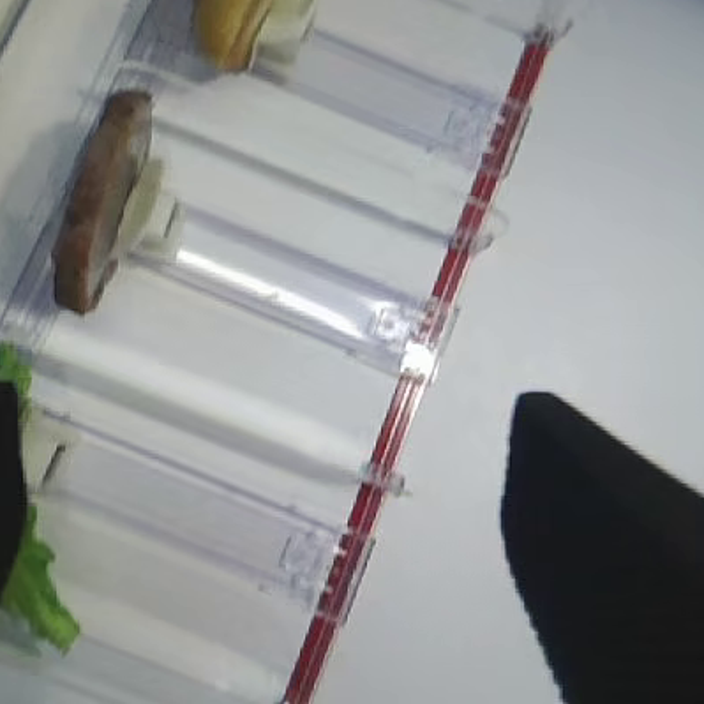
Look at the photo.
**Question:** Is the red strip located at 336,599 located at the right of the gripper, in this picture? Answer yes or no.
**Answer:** yes

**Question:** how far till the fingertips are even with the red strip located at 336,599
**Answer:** about 18.3 centimetres

